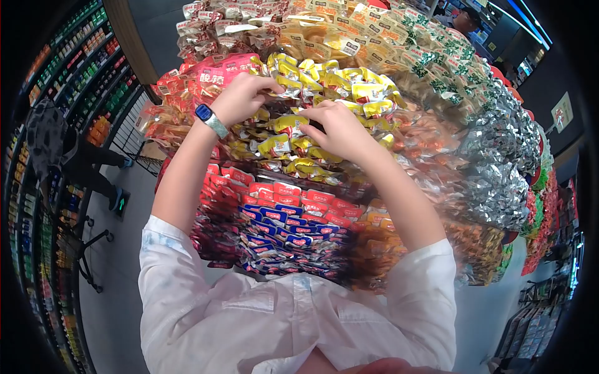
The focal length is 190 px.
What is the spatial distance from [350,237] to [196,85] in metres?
0.548

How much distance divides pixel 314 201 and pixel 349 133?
239 millimetres

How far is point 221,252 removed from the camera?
1.515 ft

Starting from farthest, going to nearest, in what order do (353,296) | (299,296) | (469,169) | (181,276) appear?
1. (469,169)
2. (353,296)
3. (299,296)
4. (181,276)

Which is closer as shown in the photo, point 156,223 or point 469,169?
point 156,223

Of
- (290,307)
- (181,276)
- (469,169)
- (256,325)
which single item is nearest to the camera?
(256,325)

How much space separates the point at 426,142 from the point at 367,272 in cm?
40.0

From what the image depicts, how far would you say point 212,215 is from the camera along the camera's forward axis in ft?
1.553

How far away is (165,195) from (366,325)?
1.199 feet

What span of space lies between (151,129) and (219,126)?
0.266m

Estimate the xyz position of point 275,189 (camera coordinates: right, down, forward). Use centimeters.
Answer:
(-5.7, -0.2, 48.9)

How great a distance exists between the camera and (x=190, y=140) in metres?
0.260

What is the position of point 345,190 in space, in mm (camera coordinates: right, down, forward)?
(123, 1, 485)

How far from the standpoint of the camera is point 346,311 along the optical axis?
0.245 metres

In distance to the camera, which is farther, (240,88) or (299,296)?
(299,296)

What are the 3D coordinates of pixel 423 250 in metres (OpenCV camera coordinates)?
(0.207, 0.101, 0.257)

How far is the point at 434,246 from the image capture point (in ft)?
0.811

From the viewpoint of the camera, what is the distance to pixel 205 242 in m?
0.455

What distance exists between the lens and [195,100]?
1.062ft

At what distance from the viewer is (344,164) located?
0.394 meters

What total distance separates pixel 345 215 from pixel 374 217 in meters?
0.082

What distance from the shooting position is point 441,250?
240 mm
